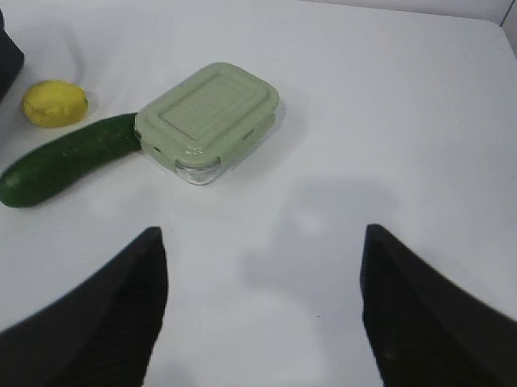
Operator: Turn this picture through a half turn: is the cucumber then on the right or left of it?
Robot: Right
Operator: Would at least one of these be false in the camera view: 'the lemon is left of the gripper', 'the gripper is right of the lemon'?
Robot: No
